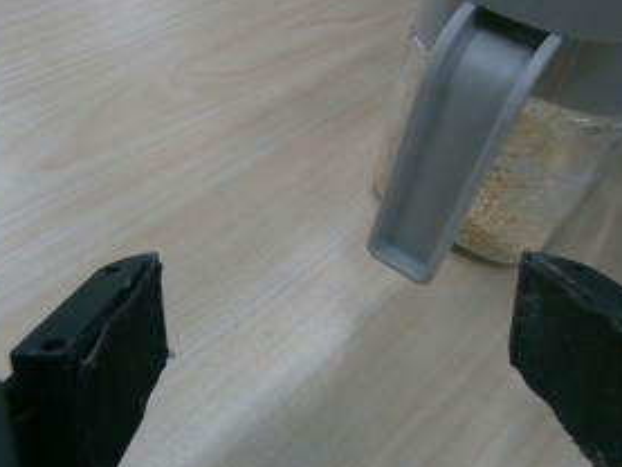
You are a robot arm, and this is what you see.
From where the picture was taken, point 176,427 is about 13 cm away.
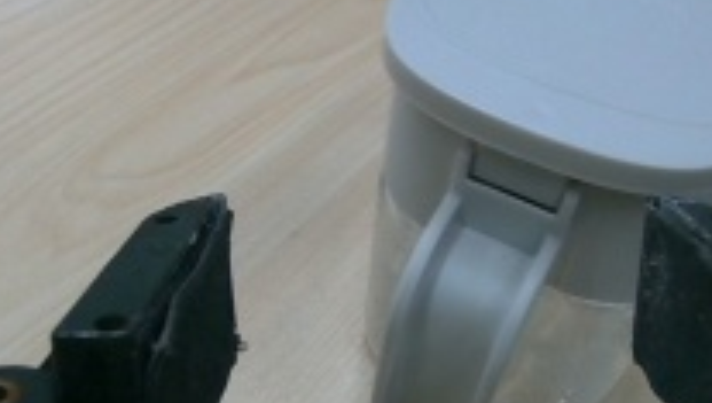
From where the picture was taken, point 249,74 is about 30 cm away.
